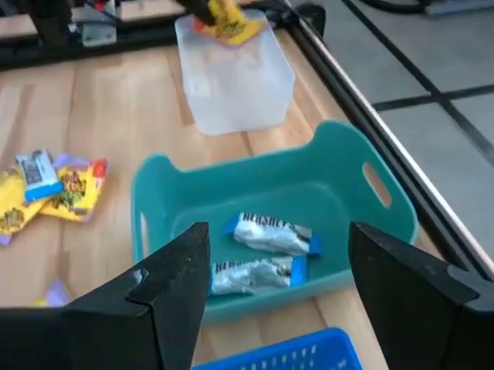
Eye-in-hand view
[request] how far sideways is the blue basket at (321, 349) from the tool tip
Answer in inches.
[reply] 1.3 inches to the right
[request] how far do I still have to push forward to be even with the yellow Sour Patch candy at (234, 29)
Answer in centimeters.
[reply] 33.2 centimeters
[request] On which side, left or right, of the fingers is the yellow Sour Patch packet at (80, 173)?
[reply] Left
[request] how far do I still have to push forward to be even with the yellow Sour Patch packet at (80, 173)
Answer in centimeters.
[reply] 23.7 centimeters
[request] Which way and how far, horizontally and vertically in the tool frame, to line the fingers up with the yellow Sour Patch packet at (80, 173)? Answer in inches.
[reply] 7.8 inches to the left; 2.2 inches down
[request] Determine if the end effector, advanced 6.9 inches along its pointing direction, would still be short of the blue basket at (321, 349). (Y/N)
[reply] N
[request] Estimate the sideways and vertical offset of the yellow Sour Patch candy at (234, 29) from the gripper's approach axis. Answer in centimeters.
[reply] 3.8 centimeters to the left; 8.8 centimeters up
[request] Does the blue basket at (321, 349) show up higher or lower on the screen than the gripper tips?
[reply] Lower
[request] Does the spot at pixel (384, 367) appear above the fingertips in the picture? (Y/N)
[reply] N
